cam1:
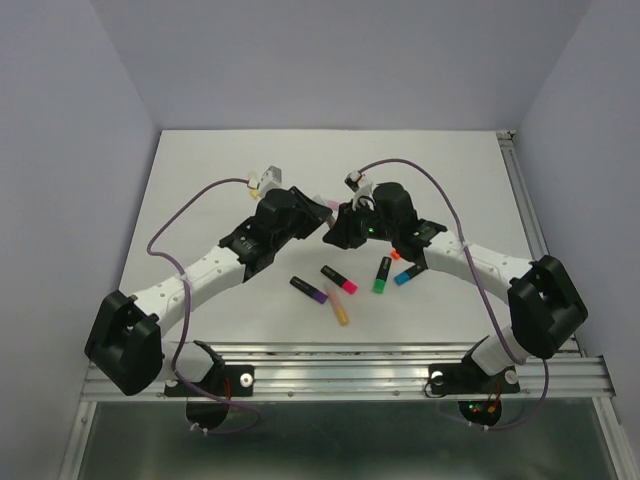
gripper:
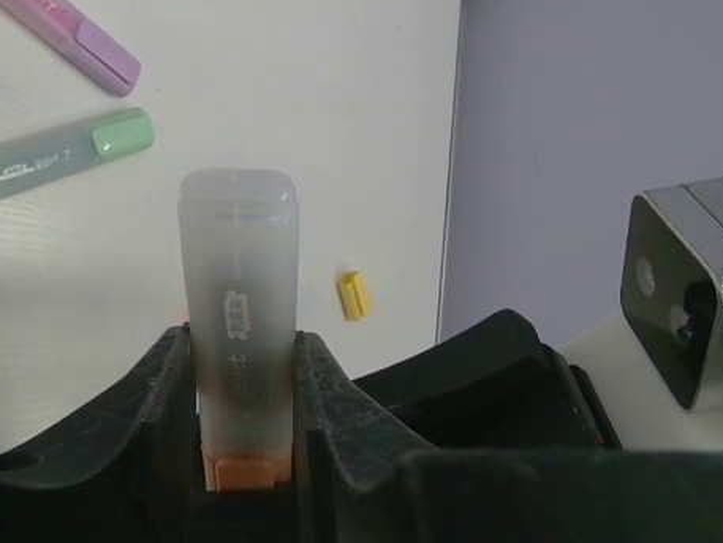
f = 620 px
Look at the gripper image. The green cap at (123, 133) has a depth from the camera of 332 millimetres.
